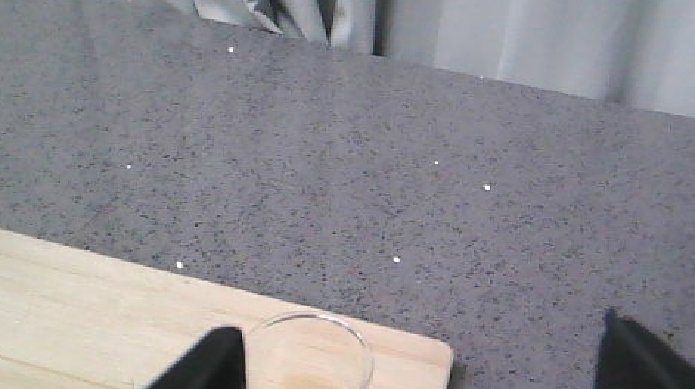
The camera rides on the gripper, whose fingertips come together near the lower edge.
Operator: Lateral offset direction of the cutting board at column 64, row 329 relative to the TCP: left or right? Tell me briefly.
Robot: Left, that's it.
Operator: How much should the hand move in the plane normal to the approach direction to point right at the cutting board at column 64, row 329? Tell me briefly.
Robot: Shift 165 millimetres to the left and 110 millimetres down.
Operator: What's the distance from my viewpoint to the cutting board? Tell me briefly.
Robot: Somewhere near 331 millimetres.
